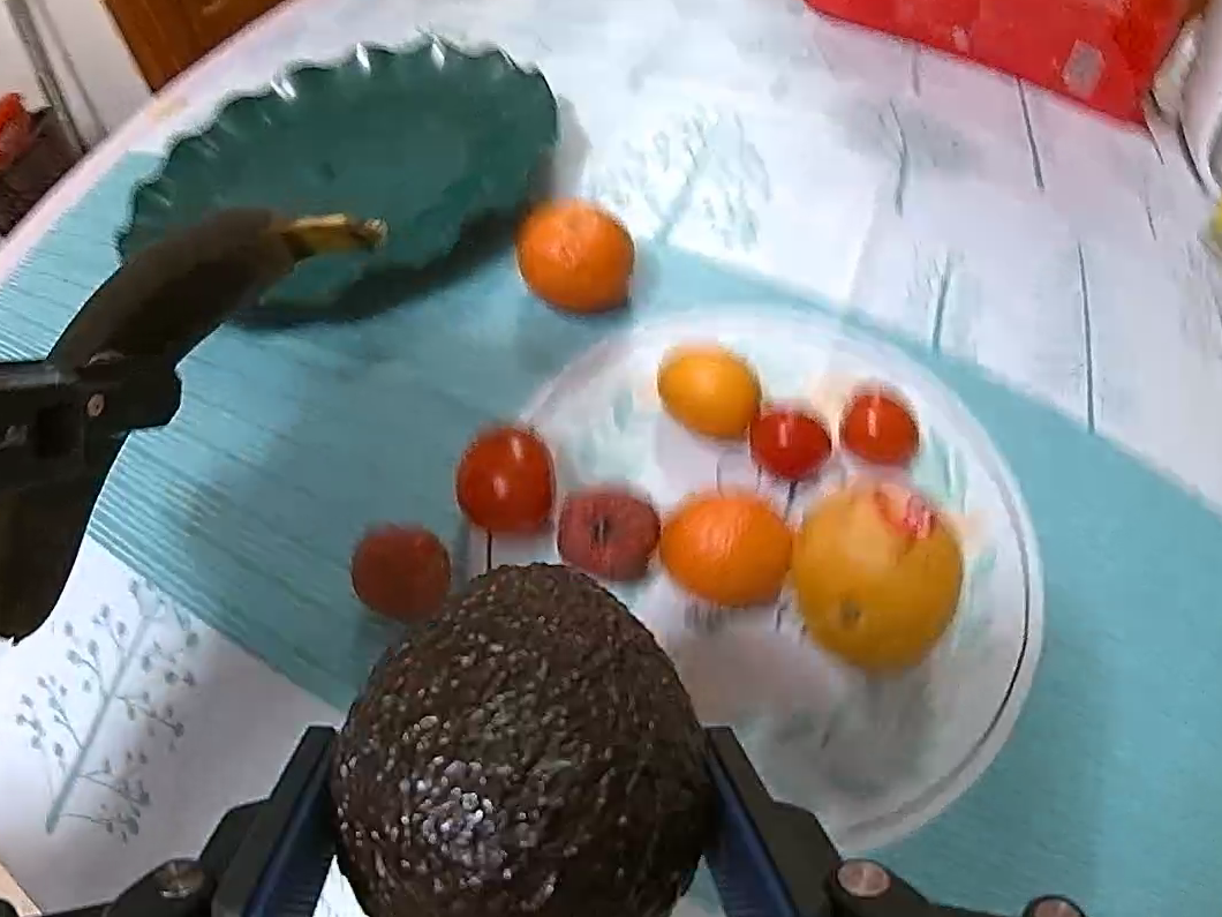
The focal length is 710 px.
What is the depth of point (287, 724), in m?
0.217
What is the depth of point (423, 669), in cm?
10.3
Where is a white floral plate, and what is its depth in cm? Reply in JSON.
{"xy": [876, 752], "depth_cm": 18.9}
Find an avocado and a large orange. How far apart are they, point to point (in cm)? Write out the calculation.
Avocado: at (518, 779), depth ≈ 8.9 cm
Large orange: at (723, 545), depth ≈ 18.7 cm
Offset in the image plane ≈ 6.4 cm
Depth offset = 18.7 - 8.9 = 9.8 cm
Total distance = √(offset in the image plane² + depth offset²) = √(6.4² + 9.8²) = 11.7 cm
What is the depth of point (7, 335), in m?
0.333
